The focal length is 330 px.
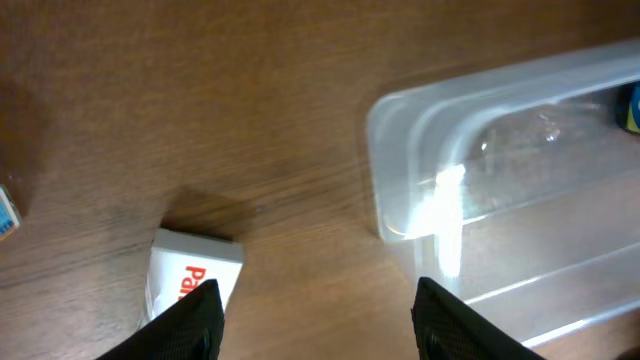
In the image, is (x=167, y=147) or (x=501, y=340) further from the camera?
(x=167, y=147)

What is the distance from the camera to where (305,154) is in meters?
0.206

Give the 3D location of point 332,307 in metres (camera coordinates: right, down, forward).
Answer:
(0.009, 0.099, 0.254)

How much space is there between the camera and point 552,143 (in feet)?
0.814

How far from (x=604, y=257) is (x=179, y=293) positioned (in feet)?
1.253

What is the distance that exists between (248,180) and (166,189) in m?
0.048

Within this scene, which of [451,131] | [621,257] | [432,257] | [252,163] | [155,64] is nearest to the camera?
[155,64]

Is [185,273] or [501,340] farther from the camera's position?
[185,273]

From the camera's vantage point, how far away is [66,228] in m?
0.186

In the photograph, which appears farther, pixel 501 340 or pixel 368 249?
pixel 368 249

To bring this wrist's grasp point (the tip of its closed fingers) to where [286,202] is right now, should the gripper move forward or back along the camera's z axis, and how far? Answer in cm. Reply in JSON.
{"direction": "forward", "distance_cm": 11.9}

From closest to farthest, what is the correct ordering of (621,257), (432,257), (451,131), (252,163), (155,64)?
(155,64) → (252,163) → (451,131) → (432,257) → (621,257)

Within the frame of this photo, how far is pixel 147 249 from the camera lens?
202mm

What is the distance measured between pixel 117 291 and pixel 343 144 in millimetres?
173

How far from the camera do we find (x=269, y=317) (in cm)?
24.3

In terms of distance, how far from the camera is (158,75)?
17.1 centimetres

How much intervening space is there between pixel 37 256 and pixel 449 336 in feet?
0.742

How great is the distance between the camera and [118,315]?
212 millimetres

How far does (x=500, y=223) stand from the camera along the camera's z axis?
26.5 cm

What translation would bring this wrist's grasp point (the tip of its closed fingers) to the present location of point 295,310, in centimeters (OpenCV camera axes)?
(-1.9, 6.5, 15.2)

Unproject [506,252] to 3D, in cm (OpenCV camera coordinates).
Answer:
(16.0, 6.2, 27.9)

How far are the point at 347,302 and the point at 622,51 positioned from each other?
0.276m

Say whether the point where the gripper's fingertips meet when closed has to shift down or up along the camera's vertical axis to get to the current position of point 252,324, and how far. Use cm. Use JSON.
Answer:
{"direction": "down", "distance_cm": 7.4}

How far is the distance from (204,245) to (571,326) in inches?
15.25

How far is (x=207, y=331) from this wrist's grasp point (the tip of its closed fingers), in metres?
0.031

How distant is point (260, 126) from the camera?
193 mm

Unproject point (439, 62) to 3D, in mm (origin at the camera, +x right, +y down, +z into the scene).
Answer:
(75, -75, 205)
